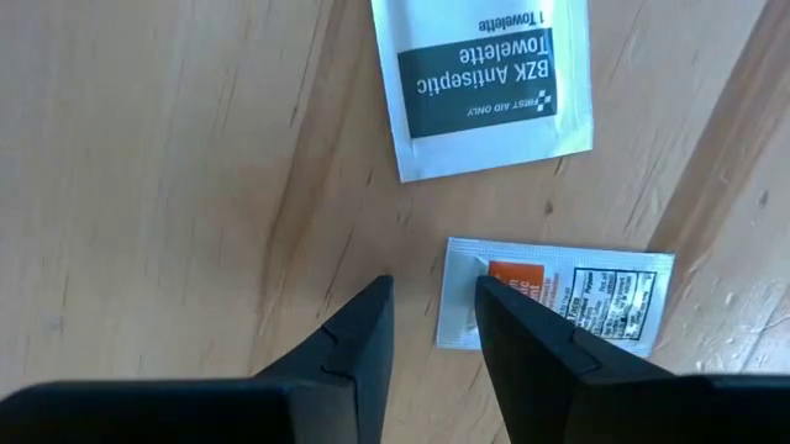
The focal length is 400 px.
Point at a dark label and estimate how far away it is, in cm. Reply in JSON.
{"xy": [478, 82], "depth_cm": 8.4}
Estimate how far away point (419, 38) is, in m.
0.081
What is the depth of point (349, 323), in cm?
7.6
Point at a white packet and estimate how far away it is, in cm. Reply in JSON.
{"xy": [486, 59], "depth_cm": 8.3}
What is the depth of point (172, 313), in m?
0.096
